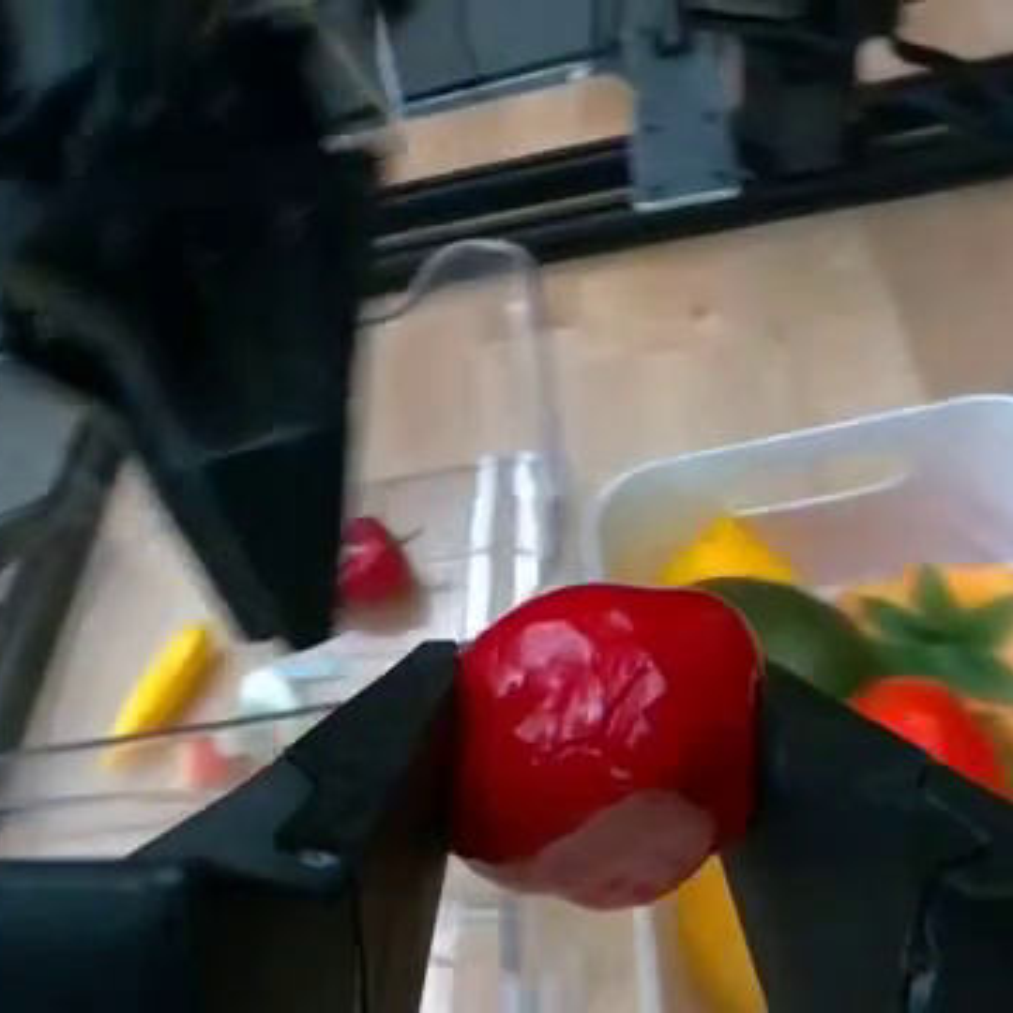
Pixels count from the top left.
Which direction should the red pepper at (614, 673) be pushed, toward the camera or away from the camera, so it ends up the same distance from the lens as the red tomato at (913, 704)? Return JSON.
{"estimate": "away from the camera"}
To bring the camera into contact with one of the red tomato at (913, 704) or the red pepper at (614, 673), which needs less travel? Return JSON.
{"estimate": "the red pepper"}
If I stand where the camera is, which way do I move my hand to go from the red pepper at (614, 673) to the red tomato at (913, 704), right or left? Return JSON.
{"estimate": "right"}
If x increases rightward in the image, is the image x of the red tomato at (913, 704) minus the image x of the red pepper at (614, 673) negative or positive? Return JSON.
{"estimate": "positive"}
